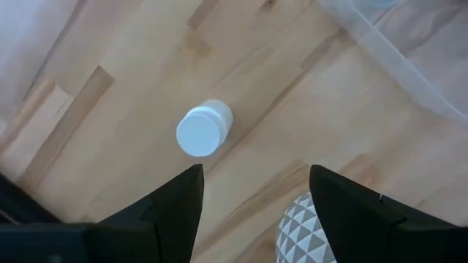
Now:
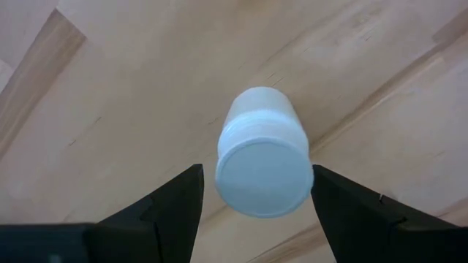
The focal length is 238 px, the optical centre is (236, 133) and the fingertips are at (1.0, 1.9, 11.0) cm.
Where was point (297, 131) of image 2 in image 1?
[223, 120]
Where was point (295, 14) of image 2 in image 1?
[226, 57]
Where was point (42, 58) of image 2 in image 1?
[89, 93]
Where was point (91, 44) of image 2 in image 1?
[117, 82]
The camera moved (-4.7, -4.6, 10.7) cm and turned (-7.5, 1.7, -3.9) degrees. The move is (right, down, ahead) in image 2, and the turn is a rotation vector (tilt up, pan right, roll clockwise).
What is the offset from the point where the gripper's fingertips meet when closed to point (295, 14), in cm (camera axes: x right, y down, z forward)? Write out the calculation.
Same point in image 1: (226, 57)
Lens distortion: small
With the camera's turn undone = (226, 57) rotated by (7.5, -1.7, 3.9) degrees = (225, 20)
Parallax in x = 225 - 295 = -70 px
Pixels from centre = 225 - 236 = -11 px
Depth = (focal length · move right - pixels from centre · move ahead) / parallax = (238 · (-4.7) - (-11) · 10.7) / (-70) = (-1118.6 - (-117.7)) / (-70) = -1000.9 / (-70) = 14.3 cm
Right of the camera = (x - centre x) · depth / focal length = (295 - 236) · 14.3 / 238 = 3.5 cm
Down from the camera = (y - centre y) · depth / focal length = (14 - 133) · 14.3 / 238 = -7.2 cm
Offset = (right, down, depth) - fingertips = (3.5, -7.2, 14.3) - (1.0, 1.9, 11.0) = (2.5, -9.1, 3.3) cm
Between the fingers? no
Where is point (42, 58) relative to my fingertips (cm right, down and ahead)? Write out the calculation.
Same point in image 1: (89, 93)
Lens distortion: small
With the camera's turn undone = (89, 93) rotated by (7.5, -1.7, 3.9) degrees = (78, 48)
Parallax in x = 78 - 42 = 36 px
Pixels from centre = 78 - 236 = -158 px
Depth = (focal length · move right - pixels from centre · move ahead) / parallax = (238 · (-4.7) - (-158) · 10.7) / 36 = (-1118.6 - (-1690.6)) / 36 = 572 / 36 = 15.9 cm
Right of the camera ≈ -13.1 cm
Down from the camera ≈ -5.1 cm
Offset = (right, down, depth) - fingertips = (-13.1, -5.1, 15.9) - (1.0, 1.9, 11.0) = (-14.1, -7.0, 4.9) cm
Between the fingers? no
